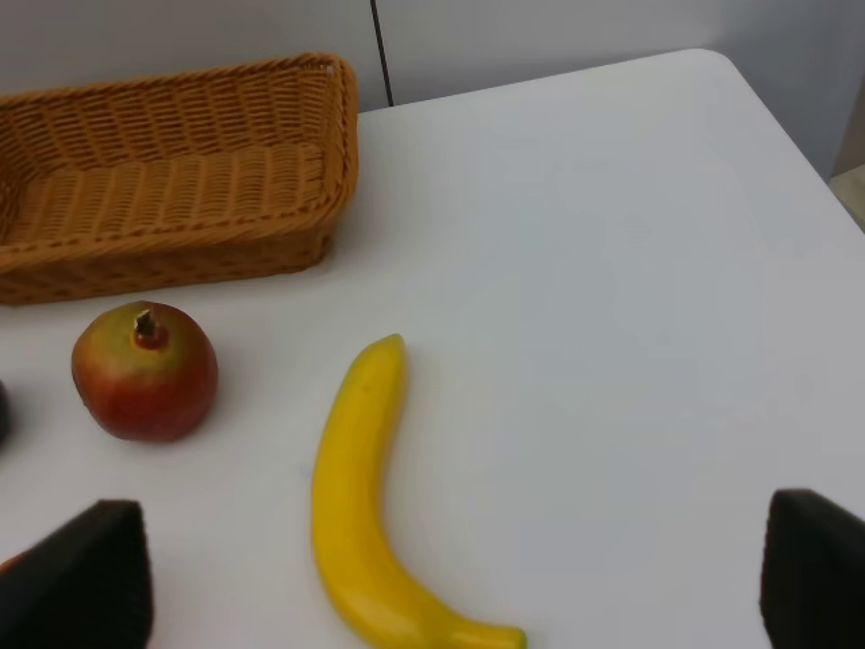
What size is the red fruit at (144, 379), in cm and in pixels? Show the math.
Actual size: about 7.2 cm
Endpoints: (144, 302), (144, 440)
Size in the image = 440 - 302 = 138 px
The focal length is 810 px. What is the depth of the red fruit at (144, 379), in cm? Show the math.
Depth = focal length * actual size / size in the image = 810 * 7.2 / 138 = 42.3 cm
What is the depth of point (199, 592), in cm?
39.5
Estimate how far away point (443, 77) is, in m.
0.655
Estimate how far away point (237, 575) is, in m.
0.399
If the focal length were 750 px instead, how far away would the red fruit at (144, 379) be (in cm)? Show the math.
Depth = focal length * actual size / size in the image = 750 * 7.2 / 138 = 39.1 cm
